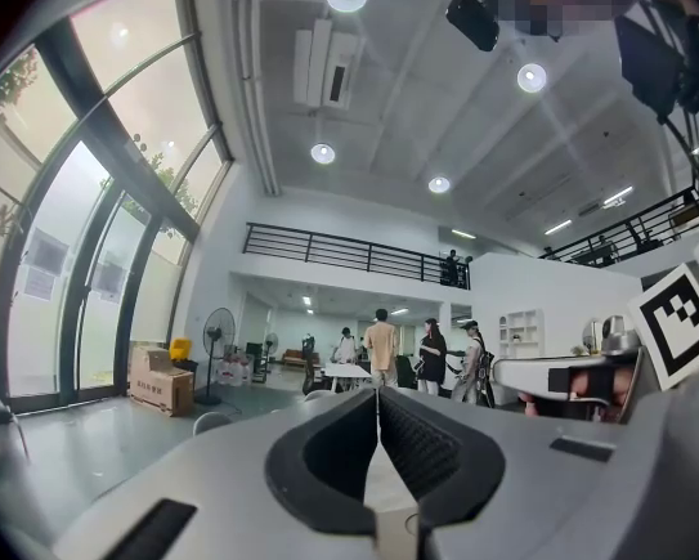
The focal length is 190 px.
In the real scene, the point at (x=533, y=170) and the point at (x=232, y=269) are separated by 7.64 metres, point to point.
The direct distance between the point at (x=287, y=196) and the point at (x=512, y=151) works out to 5.65 metres.
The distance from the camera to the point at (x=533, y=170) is 3.43 metres.
